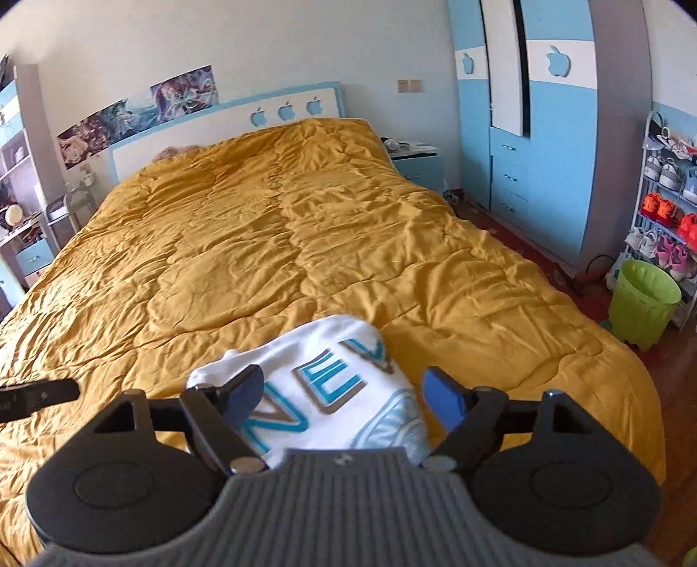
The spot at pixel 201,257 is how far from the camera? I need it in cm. Approximately 75.5 centimeters
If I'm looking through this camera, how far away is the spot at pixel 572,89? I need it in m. Approximately 0.911 meters
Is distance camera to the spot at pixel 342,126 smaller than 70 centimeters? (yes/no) No
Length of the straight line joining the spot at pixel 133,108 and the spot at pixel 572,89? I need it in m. Approximately 2.403 meters
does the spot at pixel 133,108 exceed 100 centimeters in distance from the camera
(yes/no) Yes
